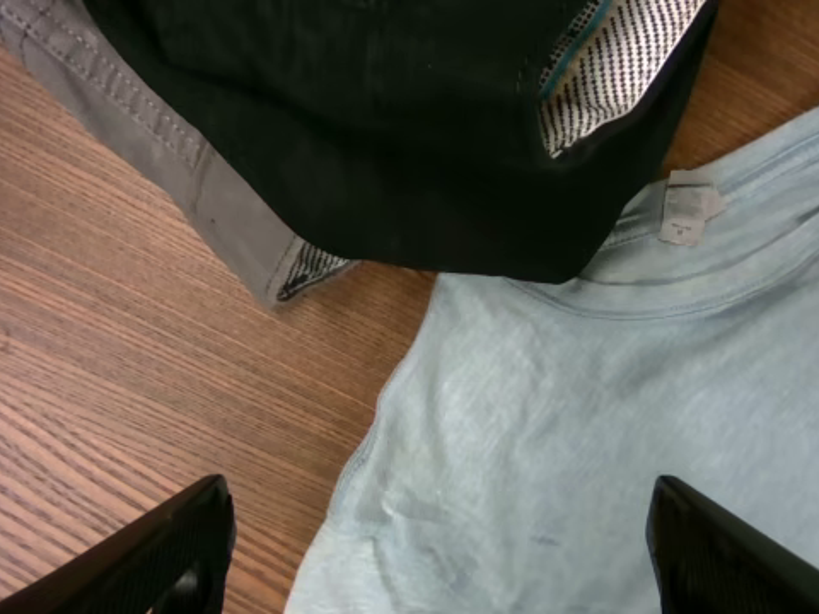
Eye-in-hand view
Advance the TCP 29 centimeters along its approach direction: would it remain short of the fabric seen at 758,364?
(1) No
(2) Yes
(1) No
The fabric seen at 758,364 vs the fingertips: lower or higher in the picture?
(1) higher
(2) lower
(1) higher
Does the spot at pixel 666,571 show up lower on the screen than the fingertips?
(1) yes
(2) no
(1) yes
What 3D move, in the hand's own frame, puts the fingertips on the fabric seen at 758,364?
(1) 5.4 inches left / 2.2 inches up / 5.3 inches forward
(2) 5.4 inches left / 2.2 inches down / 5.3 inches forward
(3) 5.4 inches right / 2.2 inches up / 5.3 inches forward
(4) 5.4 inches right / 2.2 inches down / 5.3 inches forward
(4) 5.4 inches right / 2.2 inches down / 5.3 inches forward
